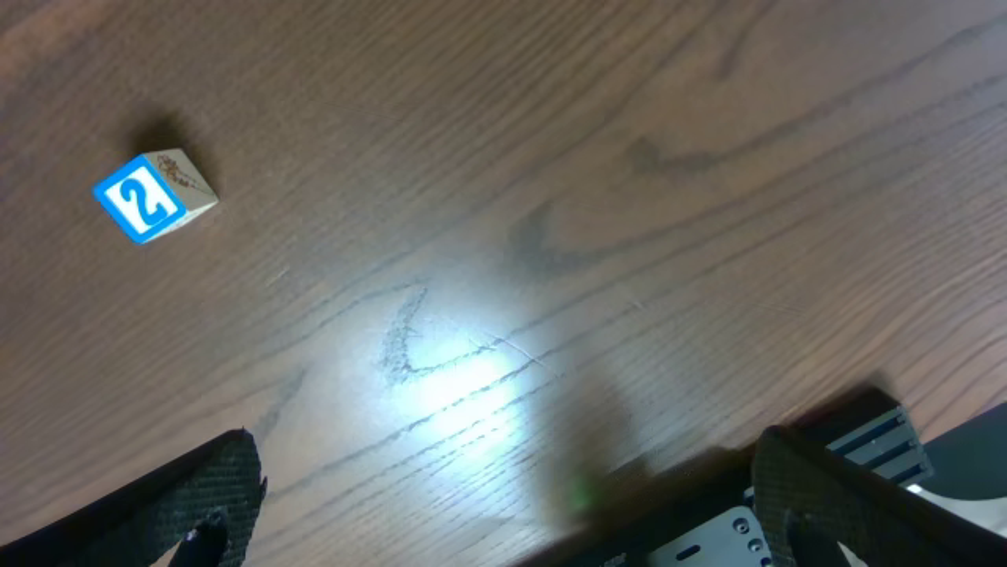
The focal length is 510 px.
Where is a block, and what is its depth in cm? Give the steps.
Position in the image: (154, 194)
Endpoints: (117, 222), (194, 167)
Apparent size = √((194 − 117)² + (222 − 167)²) = 95 px
True size ≈ 4.0 cm
Distance = focal length × true size / apparent size = 510 × 4.0 / 95 = 21.5 cm
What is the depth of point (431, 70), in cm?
23.5
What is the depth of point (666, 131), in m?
0.249
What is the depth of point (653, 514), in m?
0.325
